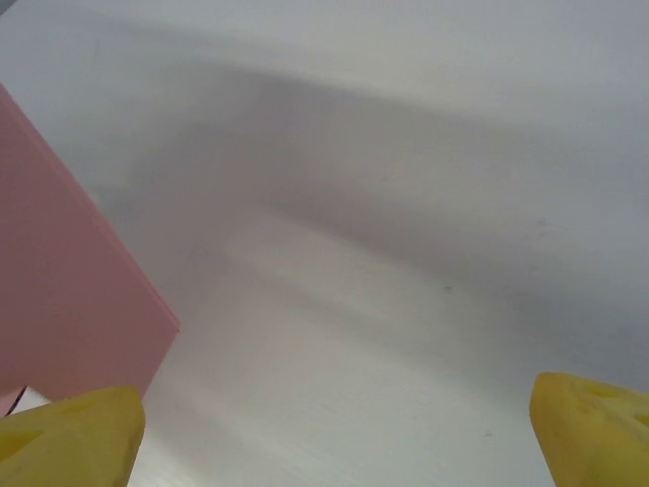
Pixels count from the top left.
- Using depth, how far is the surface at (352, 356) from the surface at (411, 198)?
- ~11.5 centimeters
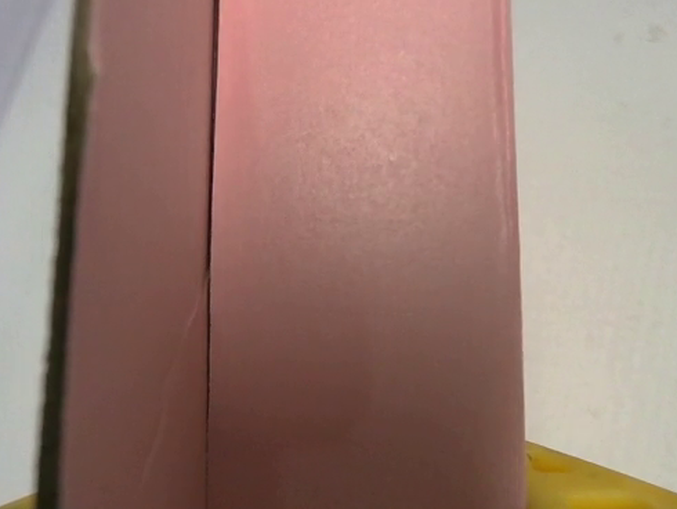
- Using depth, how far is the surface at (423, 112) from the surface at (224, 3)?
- ~2.8 centimeters
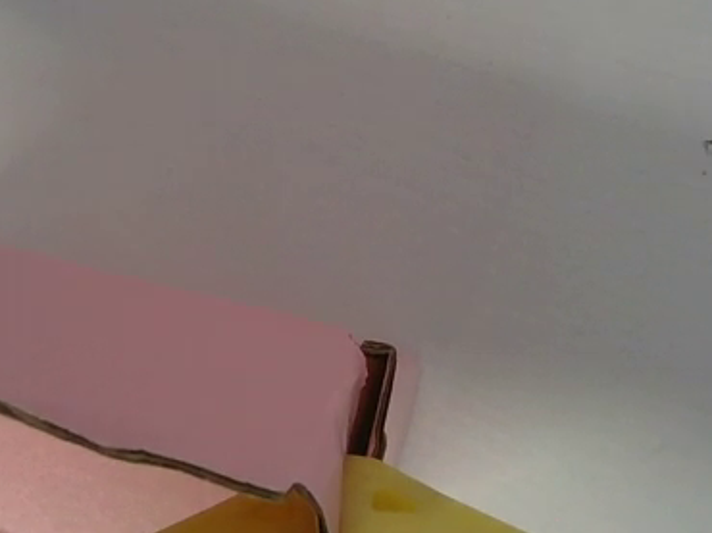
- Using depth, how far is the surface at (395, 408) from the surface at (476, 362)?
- ~2.4 centimeters
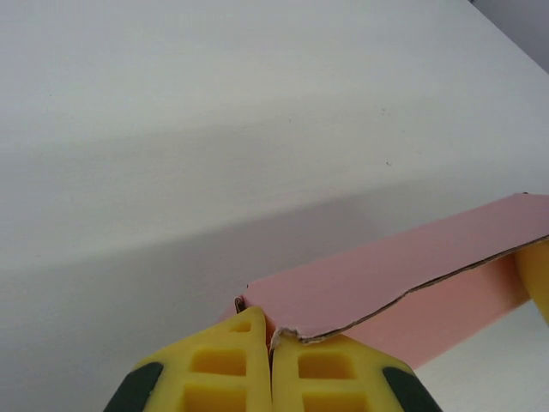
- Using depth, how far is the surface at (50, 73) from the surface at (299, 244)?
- ~23.4 centimeters
